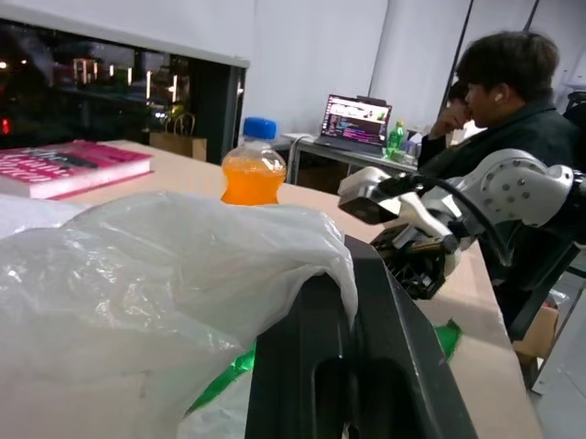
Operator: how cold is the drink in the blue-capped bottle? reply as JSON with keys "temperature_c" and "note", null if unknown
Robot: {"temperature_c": null, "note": "can't tell the temperature from a photo"}
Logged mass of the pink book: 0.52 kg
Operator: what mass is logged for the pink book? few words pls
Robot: 0.52 kg
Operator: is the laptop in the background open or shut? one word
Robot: Open
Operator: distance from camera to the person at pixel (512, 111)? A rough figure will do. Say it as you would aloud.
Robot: ninety-one centimetres
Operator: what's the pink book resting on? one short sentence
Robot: The pink book is lying on the table.
